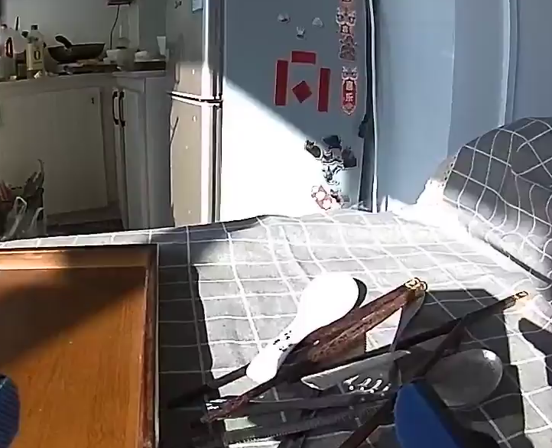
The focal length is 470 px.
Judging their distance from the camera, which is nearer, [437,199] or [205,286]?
[205,286]

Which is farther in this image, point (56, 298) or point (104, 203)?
point (104, 203)

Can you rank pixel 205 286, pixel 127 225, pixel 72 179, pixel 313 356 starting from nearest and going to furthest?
pixel 313 356 → pixel 205 286 → pixel 127 225 → pixel 72 179

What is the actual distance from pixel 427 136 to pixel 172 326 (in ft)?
2.619

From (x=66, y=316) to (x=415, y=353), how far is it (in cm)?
24.8

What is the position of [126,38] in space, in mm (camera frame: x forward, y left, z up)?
(2310, 777, 1015)

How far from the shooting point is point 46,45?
6.333 ft

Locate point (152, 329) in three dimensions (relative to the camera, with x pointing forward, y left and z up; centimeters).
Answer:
(26.9, 7.3, -6.3)

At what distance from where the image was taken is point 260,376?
27.2 centimetres

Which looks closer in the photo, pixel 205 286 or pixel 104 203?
pixel 205 286

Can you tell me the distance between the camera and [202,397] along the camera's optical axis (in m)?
0.255

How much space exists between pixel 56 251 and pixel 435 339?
321 mm

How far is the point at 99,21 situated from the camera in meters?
2.276

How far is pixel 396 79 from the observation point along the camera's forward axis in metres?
1.025

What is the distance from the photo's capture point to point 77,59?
2.074 m

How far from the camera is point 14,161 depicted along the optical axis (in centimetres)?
190.5

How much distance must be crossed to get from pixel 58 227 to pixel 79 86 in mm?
670

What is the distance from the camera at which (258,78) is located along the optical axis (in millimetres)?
947

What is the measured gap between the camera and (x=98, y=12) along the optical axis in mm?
2262

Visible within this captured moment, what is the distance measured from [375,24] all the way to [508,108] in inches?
14.52

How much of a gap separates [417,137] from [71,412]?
92.7 cm

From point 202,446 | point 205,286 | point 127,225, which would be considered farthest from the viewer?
point 127,225

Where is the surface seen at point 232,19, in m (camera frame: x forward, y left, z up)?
(0.885, 0.076, 0.414)
